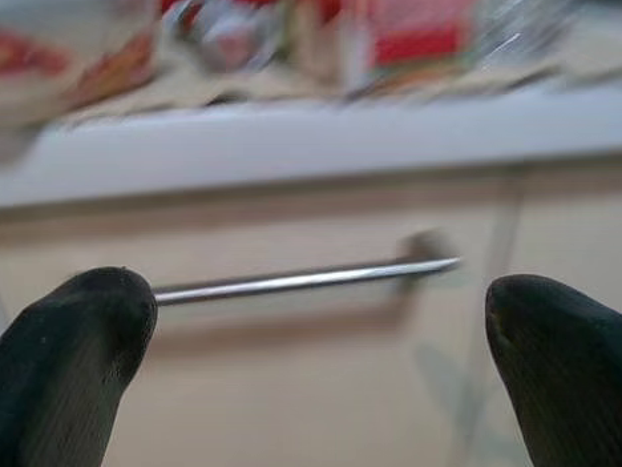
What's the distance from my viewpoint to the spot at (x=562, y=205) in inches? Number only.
14.0
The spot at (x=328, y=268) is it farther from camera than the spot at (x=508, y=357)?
yes
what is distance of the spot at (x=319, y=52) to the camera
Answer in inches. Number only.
11.4
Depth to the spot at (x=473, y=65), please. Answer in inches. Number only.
12.6
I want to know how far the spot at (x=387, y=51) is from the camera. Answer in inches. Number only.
11.9
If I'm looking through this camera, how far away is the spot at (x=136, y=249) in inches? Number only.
11.9
